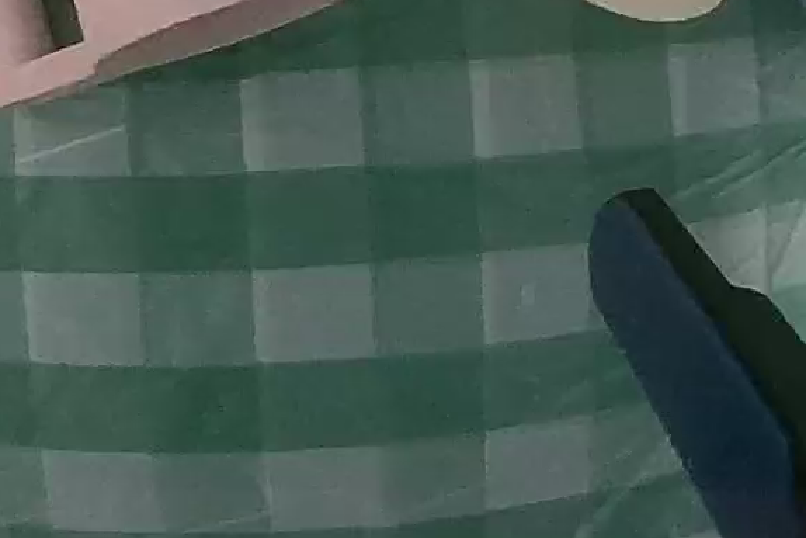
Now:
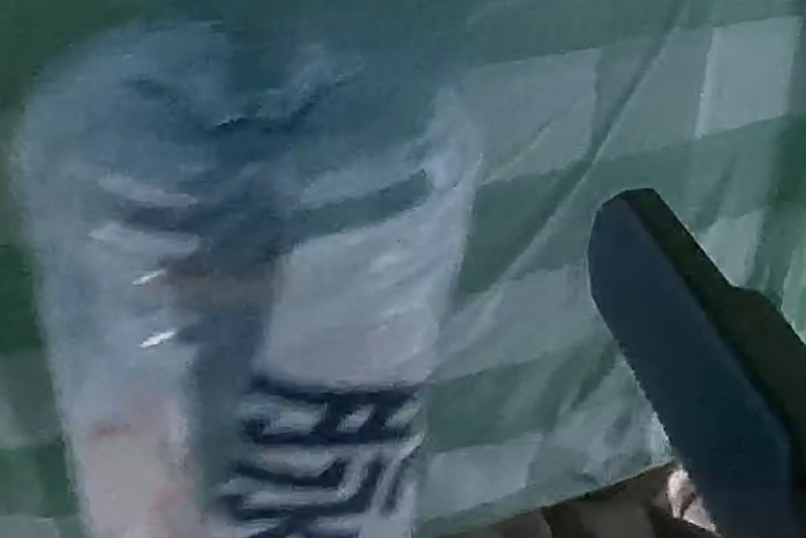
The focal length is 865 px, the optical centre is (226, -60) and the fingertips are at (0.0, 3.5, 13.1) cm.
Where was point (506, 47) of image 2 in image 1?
[706, 211]
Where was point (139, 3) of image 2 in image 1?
[503, 187]
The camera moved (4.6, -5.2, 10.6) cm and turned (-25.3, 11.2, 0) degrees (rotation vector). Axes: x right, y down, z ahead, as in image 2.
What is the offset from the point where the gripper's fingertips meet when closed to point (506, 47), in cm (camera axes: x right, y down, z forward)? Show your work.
In image 1: (706, 211)
Lens distortion: too large to triangulate
Estimated depth: about 17.4 cm
Right of the camera: about 5.9 cm
Down from the camera: about 2.2 cm
From the fingertips = (right, down, depth) - fingertips = (5.9, 2.2, 17.4) - (0.0, 3.5, 13.1) = (5.9, -1.3, 4.3) cm
Would closing now pinch that exact spot? no
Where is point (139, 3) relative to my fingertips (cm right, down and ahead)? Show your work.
In image 1: (503, 187)
Lens distortion: too large to triangulate
Estimated depth: about 15.8 cm
Right of the camera = (x - centre x) * depth / focal length = (139 - 226) * 15.8 / 865 = -1.6 cm
Down from the camera = (y - centre y) * depth / focal length = (3 - (-60)) * 15.8 / 865 = 1.2 cm
From the fingertips = (right, down, depth) - fingertips = (-1.6, 1.2, 15.8) - (0.0, 3.5, 13.1) = (-1.6, -2.3, 2.7) cm
Would closing now pinch that exact spot? no
